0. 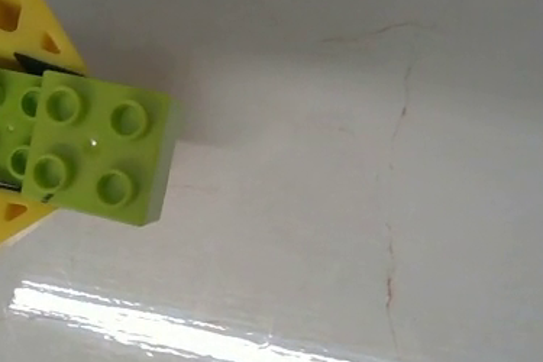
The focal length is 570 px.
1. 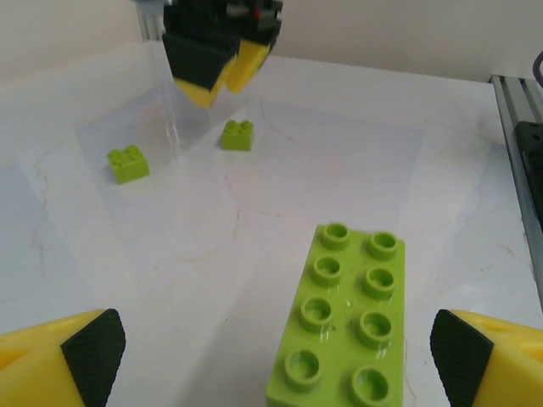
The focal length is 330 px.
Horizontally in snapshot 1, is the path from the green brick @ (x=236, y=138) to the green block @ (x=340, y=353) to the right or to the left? Right.
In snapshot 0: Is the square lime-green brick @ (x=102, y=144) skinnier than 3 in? Yes.
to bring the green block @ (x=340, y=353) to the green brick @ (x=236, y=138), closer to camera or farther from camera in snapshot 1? Farther.
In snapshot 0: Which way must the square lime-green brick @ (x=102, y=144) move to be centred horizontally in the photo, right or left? Right.
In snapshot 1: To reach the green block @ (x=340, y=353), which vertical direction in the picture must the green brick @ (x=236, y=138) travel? Down.
